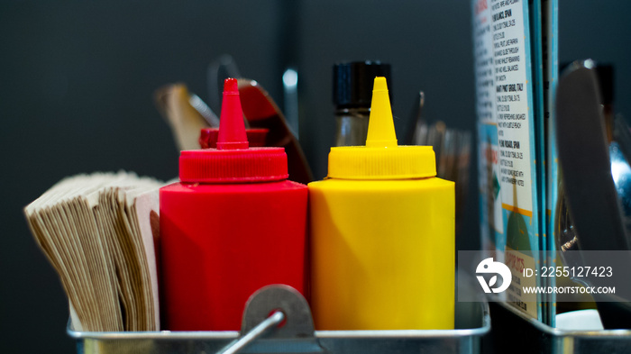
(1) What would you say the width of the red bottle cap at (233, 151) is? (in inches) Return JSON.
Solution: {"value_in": 2.0}
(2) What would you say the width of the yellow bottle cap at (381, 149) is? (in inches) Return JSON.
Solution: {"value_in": 2.0}
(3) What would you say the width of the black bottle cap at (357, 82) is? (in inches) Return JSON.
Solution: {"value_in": 1.4}
